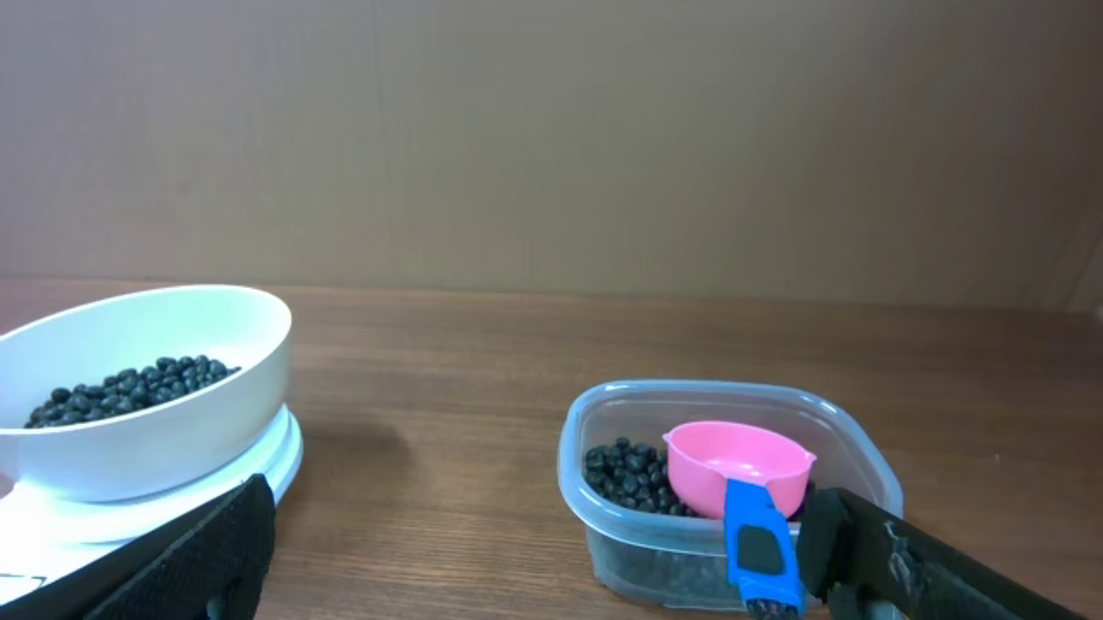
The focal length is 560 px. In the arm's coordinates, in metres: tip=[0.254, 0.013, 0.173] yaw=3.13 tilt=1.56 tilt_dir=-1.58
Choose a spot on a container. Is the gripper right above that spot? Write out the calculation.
Container: pixel (657, 551)
Going straight down, the gripper lands: below the image
Gap right in the image ~ 0.051 m
Gap up in the image ~ 0.110 m
Image right, in the arm's axes = (cos(yaw), sin(yaw)) = (cos(3.13), sin(3.13)) = (-1.000, 0.012)
Image up, in the arm's axes = (-sin(yaw), cos(yaw)) = (-0.012, -1.000)
Move = gap right * image right + gap up * image up = 0.051 * (-1.000, 0.012) + 0.110 * (-0.012, -1.000) = (-0.052, -0.109) m
Goal = tip + move = (0.254, 0.013) + (-0.052, -0.109) = (0.202, -0.096) m
Distance to move = sqrt((-0.052)**2 + (-0.109)**2) = 0.121 m
Lined up (within 0.02 m)? 0.121 >= 0.02, so no
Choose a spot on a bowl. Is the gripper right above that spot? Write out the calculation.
Bowl: pixel (121, 457)
Going straight down, the gripper lands: below the image
Gap right in the image ~ -0.203 m
Gap up in the image ~ 0.136 m
Image right, in the arm's axes = (cos(yaw), sin(yaw)) = (cos(3.13), sin(3.13)) = (-1.000, 0.012)
Image up, in the arm's axes = (-sin(yaw), cos(yaw)) = (-0.012, -1.000)
Move = gap right * image right + gap up * image up = -0.203 * (-1.000, 0.012) + 0.136 * (-0.012, -1.000) = (0.201, -0.138) m
Goal = tip + move = (0.254, 0.013) + (0.201, -0.138) = (0.455, -0.125) m
Distance to move = sqrt(0.201**2 + (-0.138)**2) = 0.244 m
Lined up (within 0.02 m)? 0.244 >= 0.02, so no
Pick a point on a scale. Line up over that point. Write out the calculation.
Scale: pixel (59, 533)
Going straight down, the gripper lands: below the image
Gap right in the image ~ -0.247 m
Gap up in the image ~ 0.132 m
Image right, in the arm's axes = (cos(yaw), sin(yaw)) = (cos(3.13), sin(3.13)) = (-1.000, 0.012)
Image up, in the arm's axes = (-sin(yaw), cos(yaw)) = (-0.012, -1.000)
Move = gap right * image right + gap up * image up = -0.247 * (-1.000, 0.012) + 0.132 * (-0.012, -1.000) = (0.245, -0.135) m
Goal = tip + move = (0.254, 0.013) + (0.245, -0.135) = (0.499, -0.122) m
Distance to move = sqrt(0.245**2 + (-0.135)**2) = 0.280 m
Lined up to begin with (within 0.02 m)? 0.280 >= 0.02, so no
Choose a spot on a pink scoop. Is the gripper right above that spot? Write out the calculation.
Pink scoop: pixel (721, 450)
Going straight down, the gripper lands: below the image
Gap right in the image ~ 0.100 m
Gap up in the image ~ 0.182 m
Image right, in the arm's axes = (cos(yaw), sin(yaw)) = (cos(3.13), sin(3.13)) = (-1.000, 0.012)
Image up, in the arm's axes = (-sin(yaw), cos(yaw)) = (-0.012, -1.000)
Move = gap right * image right + gap up * image up = 0.100 * (-1.000, 0.012) + 0.182 * (-0.012, -1.000) = (-0.102, -0.181) m
Goal = tip + move = (0.254, 0.013) + (-0.102, -0.181) = (0.152, -0.168) m
Distance to move = sqrt((-0.102)**2 + (-0.181)**2) = 0.208 m
Lined up (within 0.02 m)? 0.208 >= 0.02, so no
